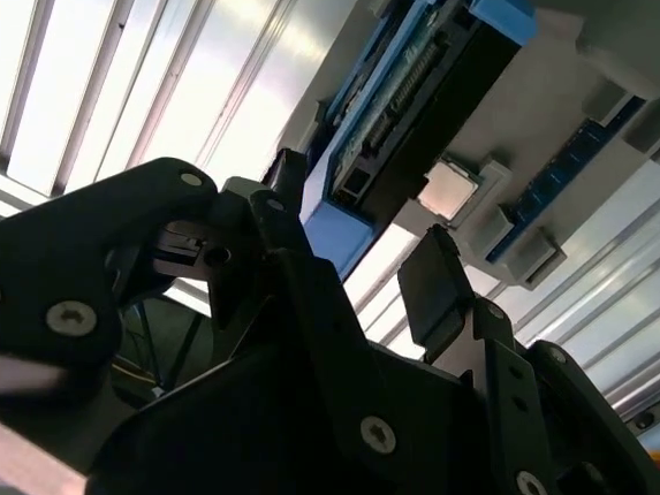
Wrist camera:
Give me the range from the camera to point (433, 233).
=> Close to 14.8 centimetres.
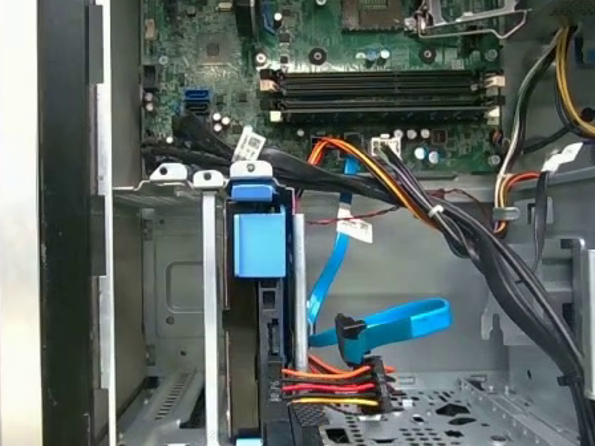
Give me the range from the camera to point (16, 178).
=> Close to 36.6 centimetres.
